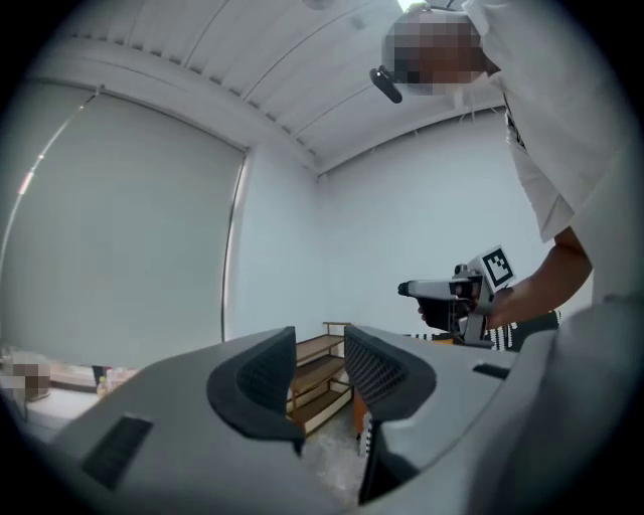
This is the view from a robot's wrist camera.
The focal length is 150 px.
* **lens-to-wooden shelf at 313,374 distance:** 1.0 m
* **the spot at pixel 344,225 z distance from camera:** 1.8 m
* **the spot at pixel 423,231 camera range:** 1.3 m
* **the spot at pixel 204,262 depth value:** 1.0 m
